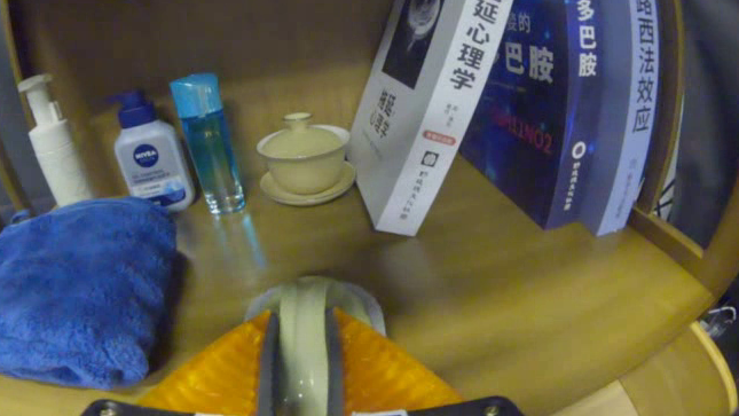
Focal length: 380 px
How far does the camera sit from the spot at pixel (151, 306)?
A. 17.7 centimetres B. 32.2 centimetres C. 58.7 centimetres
A
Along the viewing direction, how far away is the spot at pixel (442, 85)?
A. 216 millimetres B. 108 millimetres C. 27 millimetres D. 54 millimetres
A
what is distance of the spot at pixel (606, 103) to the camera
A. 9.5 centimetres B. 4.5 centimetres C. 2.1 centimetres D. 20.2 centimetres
D
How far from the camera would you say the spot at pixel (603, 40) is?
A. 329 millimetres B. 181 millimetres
B
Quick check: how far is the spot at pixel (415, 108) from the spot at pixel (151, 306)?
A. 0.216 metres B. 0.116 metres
A
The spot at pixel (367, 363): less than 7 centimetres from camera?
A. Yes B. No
B
